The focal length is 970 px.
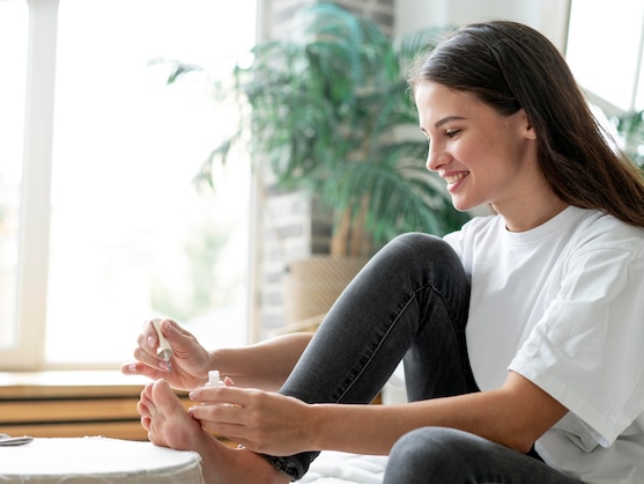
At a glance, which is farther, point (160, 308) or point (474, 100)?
point (160, 308)

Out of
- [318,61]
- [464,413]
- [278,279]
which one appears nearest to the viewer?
[464,413]

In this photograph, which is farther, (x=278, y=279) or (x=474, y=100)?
(x=278, y=279)

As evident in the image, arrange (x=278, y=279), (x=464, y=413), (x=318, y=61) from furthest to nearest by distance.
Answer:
(x=278, y=279) > (x=318, y=61) > (x=464, y=413)

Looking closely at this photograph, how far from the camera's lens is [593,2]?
8.79 feet

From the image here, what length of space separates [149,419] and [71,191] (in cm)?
205

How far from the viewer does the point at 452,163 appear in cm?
146

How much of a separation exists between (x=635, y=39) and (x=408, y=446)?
1761 millimetres

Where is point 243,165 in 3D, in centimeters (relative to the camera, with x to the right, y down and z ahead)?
(-29, -28, 357)

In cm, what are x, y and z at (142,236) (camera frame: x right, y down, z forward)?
(-63, -2, 340)

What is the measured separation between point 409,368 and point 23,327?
6.58ft

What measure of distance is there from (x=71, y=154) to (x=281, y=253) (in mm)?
801

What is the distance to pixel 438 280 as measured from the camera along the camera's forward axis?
147cm

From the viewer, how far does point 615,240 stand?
1313 millimetres

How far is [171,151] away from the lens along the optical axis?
342 cm

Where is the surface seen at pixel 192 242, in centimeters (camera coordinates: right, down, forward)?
(-46, 0, 346)

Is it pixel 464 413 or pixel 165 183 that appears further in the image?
pixel 165 183

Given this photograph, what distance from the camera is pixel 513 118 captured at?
4.67 feet

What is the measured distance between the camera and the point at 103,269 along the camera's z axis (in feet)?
11.0

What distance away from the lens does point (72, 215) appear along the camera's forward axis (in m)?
3.31

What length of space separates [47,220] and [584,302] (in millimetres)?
2356

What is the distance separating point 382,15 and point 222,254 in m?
1.05

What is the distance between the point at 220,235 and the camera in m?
3.52
